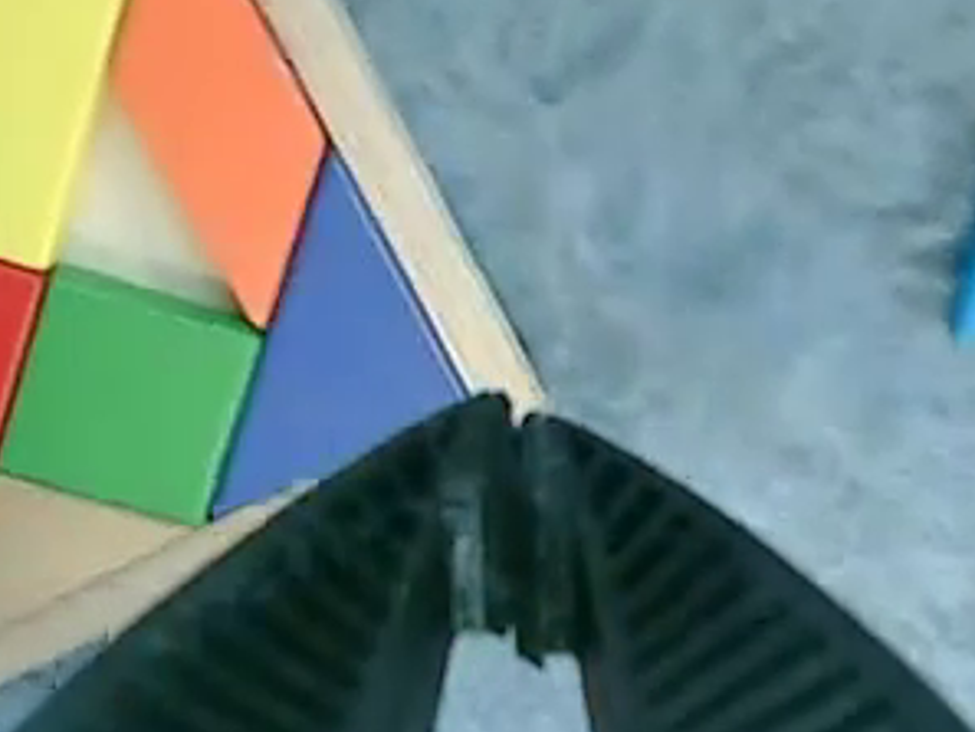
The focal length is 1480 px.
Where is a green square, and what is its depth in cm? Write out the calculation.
Location: (126, 395)
Edge pixels: (27, 367), (232, 426)
Size in pixels = sqrt((232 - 27)**2 + (426 - 367)**2) = 213 px
Real size ~ 3.4 cm
Depth = focal length * real size / size in pixels = 1480 * 3.4 / 213 = 23.6 cm
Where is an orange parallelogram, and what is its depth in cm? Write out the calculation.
Location: (215, 100)
Edge pixels: (140, 133), (285, 56)
Size in pixels = sqrt((285 - 140)**2 + (133 - 56)**2) = 164 px
Real size ~ 2.6 cm
Depth = focal length * real size / size in pixels = 1480 * 2.6 / 164 = 23.5 cm
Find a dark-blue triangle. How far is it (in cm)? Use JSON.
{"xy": [333, 346], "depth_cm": 24.3}
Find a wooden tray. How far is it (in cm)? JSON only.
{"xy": [359, 113], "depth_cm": 23.6}
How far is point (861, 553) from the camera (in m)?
0.264
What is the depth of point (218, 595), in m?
0.099
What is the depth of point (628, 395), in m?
0.256
